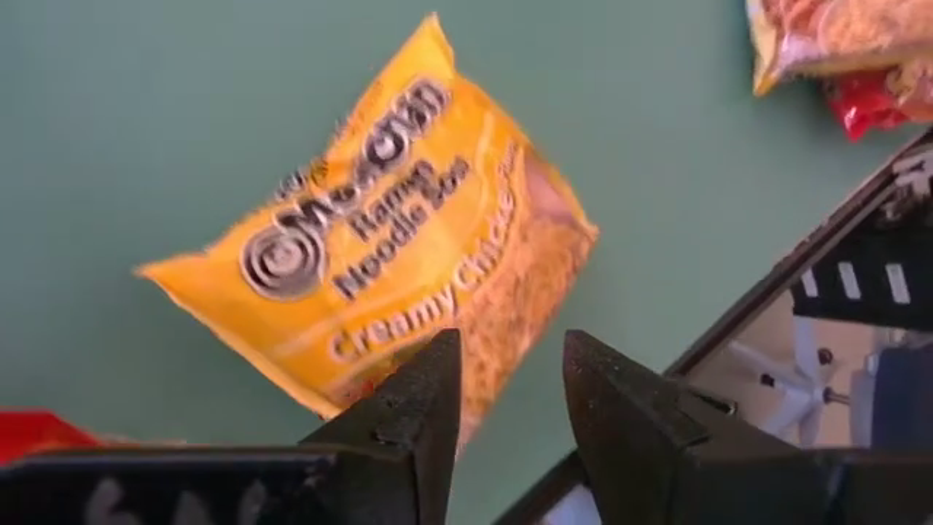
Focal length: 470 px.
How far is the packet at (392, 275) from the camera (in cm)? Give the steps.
Physical span ≈ 11.5 cm
Opposite edges: (273, 380), (535, 151)
Span in the image = √((535 − 273)² + (380 − 151)²) = 348 px
Distance from the camera = focal length × physical span / span in the image = 470 × 11.5 / 348 = 15.5 cm
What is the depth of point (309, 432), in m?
0.176
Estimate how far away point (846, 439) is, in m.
1.497
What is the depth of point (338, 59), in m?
0.180
